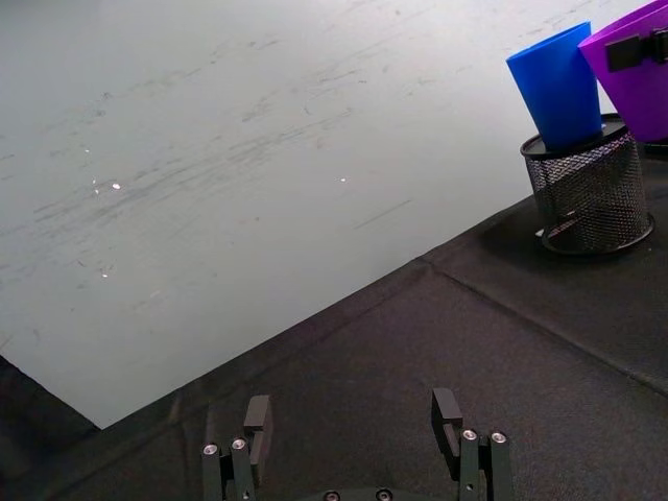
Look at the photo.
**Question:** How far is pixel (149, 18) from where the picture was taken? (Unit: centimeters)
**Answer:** about 54.3 cm

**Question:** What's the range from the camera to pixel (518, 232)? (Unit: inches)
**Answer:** about 17.0 in

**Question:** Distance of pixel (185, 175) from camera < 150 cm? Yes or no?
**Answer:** yes

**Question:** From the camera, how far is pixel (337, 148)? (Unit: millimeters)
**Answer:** about 677 mm

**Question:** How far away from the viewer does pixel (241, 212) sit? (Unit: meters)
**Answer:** about 0.661 m

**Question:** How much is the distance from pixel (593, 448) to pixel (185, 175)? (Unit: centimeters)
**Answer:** about 58.2 cm

